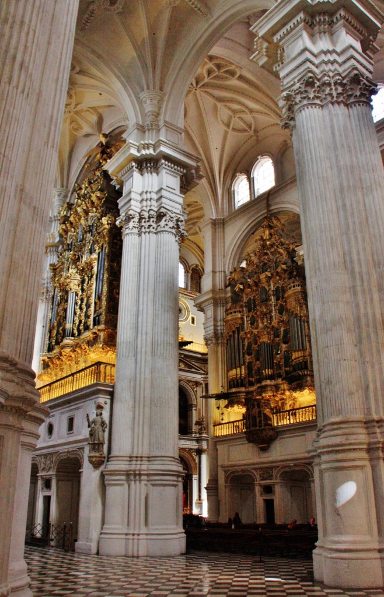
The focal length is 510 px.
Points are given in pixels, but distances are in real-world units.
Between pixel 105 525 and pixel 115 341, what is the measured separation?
5.69 metres

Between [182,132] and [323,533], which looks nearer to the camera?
[323,533]

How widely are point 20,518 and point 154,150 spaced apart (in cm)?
1205

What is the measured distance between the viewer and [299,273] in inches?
715

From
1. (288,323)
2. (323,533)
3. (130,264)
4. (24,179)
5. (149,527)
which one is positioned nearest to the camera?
(24,179)

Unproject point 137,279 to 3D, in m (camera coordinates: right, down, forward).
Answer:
(-1.51, -0.52, 14.12)

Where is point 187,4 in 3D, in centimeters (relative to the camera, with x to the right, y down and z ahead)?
(-15, -872, 1518)

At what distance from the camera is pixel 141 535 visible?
1150 centimetres

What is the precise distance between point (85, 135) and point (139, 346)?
11.8 meters

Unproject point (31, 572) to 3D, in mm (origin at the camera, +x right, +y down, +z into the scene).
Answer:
(-2768, 4744, 8836)

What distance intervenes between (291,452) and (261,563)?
6.28 m

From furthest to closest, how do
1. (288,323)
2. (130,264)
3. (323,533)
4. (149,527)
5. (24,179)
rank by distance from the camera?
1. (288,323)
2. (130,264)
3. (149,527)
4. (323,533)
5. (24,179)

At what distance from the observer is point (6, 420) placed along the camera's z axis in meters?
4.77

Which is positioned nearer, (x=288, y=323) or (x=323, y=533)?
(x=323, y=533)

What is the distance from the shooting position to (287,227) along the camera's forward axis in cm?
2236

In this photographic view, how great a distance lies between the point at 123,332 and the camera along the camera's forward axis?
538 inches

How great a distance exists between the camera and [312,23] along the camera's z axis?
974cm

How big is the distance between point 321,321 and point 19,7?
5.92 m

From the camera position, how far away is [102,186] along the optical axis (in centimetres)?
1827

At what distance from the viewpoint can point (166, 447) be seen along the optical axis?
1240cm

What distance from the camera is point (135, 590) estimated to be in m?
7.00

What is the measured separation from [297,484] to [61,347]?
29.7ft

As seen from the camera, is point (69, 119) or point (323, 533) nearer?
point (323, 533)
